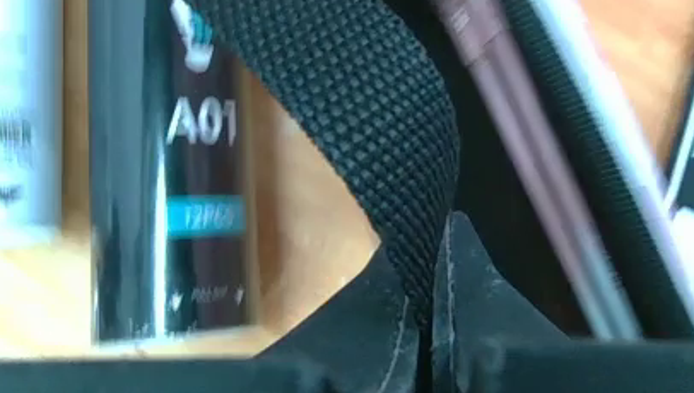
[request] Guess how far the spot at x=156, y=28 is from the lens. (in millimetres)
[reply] 301mm
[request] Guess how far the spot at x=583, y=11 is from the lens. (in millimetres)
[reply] 379mm
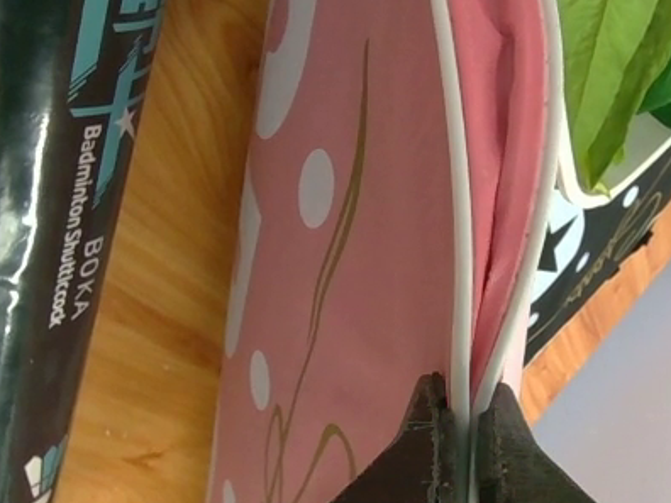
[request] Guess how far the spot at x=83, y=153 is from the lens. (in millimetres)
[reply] 208mm
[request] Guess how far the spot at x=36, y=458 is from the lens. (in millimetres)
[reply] 256mm
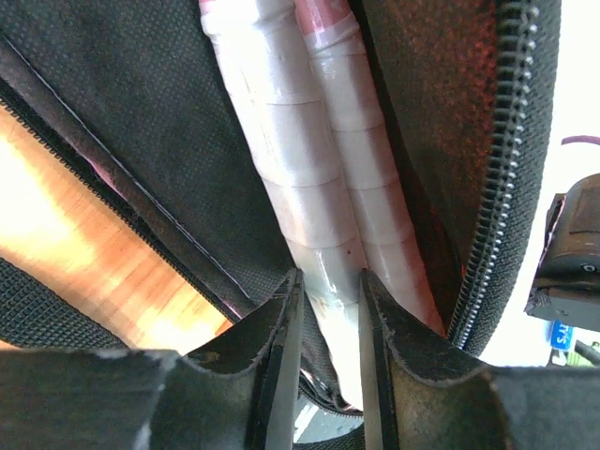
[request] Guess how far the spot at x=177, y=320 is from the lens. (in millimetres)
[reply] 160mm
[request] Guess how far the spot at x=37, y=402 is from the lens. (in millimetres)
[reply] 32mm
